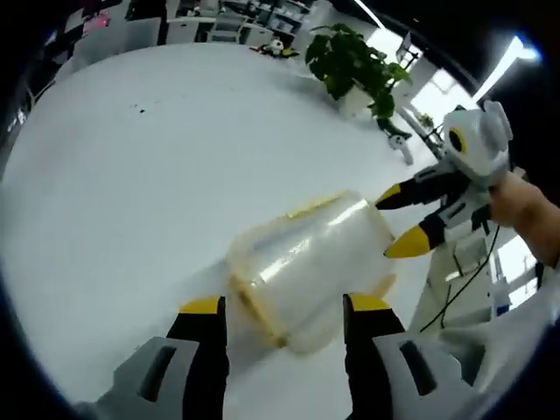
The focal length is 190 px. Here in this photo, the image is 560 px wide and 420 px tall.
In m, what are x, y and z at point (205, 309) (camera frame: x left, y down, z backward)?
(0.042, 0.052, -0.081)

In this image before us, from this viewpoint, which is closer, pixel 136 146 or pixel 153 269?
pixel 153 269

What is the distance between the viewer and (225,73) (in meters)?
0.390

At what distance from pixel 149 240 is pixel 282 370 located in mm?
197

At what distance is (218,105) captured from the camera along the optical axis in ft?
0.995

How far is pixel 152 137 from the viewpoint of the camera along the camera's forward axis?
0.212 m

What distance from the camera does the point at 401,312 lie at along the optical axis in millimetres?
240

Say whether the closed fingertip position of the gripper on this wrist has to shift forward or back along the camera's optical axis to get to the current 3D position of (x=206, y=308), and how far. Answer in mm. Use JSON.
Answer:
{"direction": "back", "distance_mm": 42}

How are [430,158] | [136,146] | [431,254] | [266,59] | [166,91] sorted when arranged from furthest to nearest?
1. [430,158]
2. [266,59]
3. [431,254]
4. [166,91]
5. [136,146]

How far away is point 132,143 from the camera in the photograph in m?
0.192

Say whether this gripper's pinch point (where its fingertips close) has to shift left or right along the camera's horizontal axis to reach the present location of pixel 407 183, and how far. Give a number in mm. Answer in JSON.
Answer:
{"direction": "right", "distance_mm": 155}

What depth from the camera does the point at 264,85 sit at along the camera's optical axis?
0.423 metres

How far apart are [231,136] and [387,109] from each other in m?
0.488

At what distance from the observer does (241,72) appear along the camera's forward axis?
0.425 meters

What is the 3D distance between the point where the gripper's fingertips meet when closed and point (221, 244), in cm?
9.4

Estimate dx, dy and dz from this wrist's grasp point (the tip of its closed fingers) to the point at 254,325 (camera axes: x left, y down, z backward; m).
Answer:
(0.028, 0.066, -0.036)

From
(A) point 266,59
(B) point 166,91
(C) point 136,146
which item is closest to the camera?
(C) point 136,146

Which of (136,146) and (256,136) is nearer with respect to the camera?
(136,146)

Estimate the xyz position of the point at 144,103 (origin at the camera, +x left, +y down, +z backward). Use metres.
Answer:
(0.269, -0.206, -0.234)

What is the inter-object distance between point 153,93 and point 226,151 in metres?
0.247

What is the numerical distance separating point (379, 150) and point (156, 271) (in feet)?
2.000

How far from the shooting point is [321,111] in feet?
1.518

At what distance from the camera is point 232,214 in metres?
0.212

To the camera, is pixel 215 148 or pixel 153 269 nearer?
pixel 153 269

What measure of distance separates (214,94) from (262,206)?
0.280 metres

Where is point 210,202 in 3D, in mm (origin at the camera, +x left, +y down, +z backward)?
(88, -10, -208)

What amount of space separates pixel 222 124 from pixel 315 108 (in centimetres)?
29.4
